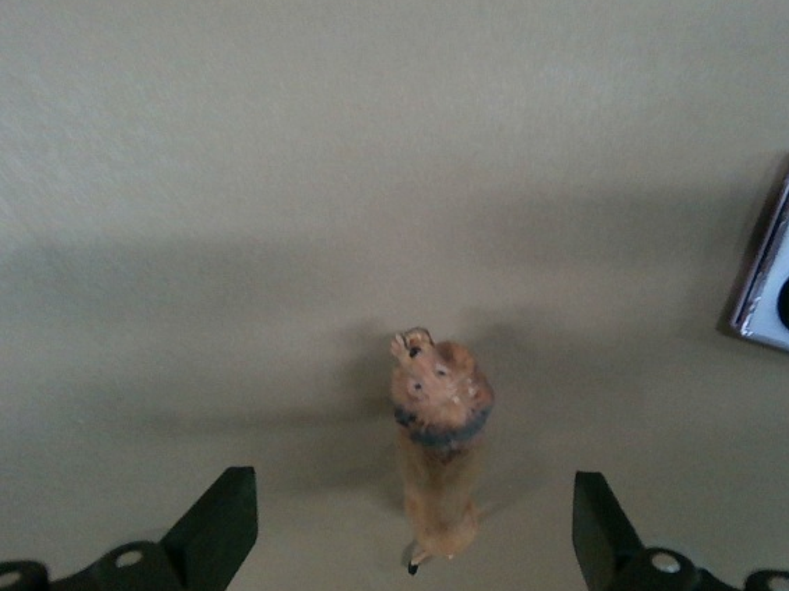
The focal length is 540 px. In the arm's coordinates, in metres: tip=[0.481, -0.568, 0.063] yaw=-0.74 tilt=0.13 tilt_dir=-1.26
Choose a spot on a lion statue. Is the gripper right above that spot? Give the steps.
Lion statue: at (439, 439)
Going straight down, the gripper lands at: (413, 472)
Gap right in the picture ≈ 0.008 m
Gap up in the picture ≈ 0.019 m
Picture right, in the arm's axes = (cos(yaw), sin(yaw)) = (cos(-0.74), sin(-0.74)) = (0.738, -0.674)
Picture up, in the arm's axes = (-sin(yaw), cos(yaw)) = (0.674, 0.738)
Move = gap right × picture right + gap up × picture up = 0.008 × (0.738, -0.674) + 0.019 × (0.674, 0.738) = (0.019, 0.009) m
Target = tip + move = (0.481, -0.568) + (0.019, 0.009) = (0.500, -0.559) m
Distance to move = √(0.019² + 0.009²) = 0.021 m
Lined up (within 0.02 m)? 0.021 ≥ 0.02, so no
